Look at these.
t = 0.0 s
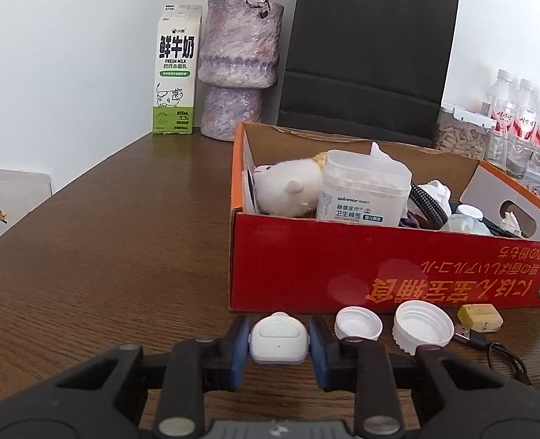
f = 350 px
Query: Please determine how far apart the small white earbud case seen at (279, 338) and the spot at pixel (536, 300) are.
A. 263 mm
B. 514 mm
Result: A
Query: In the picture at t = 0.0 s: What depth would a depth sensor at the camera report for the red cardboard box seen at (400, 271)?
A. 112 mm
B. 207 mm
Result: B
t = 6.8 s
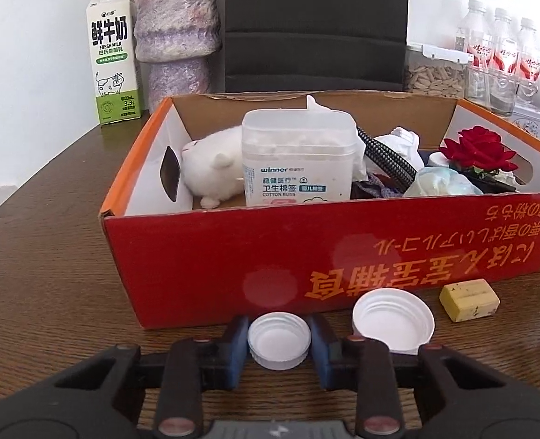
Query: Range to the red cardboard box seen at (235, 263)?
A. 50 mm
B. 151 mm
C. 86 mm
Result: B
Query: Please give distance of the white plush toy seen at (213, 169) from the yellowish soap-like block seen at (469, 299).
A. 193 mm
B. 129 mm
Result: A
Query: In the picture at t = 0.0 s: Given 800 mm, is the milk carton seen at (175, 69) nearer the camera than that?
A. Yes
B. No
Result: A
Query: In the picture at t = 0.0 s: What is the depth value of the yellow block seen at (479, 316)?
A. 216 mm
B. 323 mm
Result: A
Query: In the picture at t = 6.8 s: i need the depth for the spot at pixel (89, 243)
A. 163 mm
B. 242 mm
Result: B
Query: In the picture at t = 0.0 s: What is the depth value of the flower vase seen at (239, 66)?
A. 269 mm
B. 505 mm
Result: B
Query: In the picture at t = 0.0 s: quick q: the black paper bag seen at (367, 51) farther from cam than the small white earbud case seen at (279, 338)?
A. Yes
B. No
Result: A
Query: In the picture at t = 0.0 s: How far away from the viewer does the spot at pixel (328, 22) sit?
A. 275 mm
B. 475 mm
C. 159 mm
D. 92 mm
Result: B
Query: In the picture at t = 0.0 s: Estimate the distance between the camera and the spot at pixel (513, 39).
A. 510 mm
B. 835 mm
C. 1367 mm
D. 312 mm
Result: A
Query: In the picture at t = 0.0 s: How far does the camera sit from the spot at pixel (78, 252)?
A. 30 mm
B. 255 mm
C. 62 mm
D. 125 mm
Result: B
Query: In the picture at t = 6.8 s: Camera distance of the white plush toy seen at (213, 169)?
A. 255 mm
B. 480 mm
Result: A
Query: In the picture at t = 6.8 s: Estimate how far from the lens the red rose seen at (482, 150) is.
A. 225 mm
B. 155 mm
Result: A
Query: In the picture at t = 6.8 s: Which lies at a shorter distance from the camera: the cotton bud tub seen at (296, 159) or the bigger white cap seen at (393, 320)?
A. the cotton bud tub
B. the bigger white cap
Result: B
